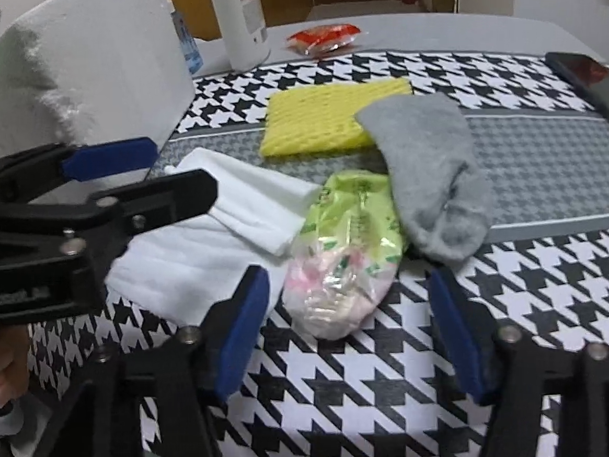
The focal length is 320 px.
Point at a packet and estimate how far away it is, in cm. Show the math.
Pixel: (347, 246)
Endpoints: (313, 337), (378, 173)
Size in the image = √((378 − 313)² + (337 − 173)²) = 176 px
Real size ≈ 7.5 cm
Depth = focal length × real size ÷ size in the image = 320 × 7.5 ÷ 176 = 13.6 cm
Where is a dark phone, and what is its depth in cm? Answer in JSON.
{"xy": [608, 99], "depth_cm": 21.8}
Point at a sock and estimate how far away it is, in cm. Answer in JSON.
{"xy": [432, 178], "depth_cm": 14.4}
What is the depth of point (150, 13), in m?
0.208
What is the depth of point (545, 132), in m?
0.207
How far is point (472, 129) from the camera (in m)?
0.216
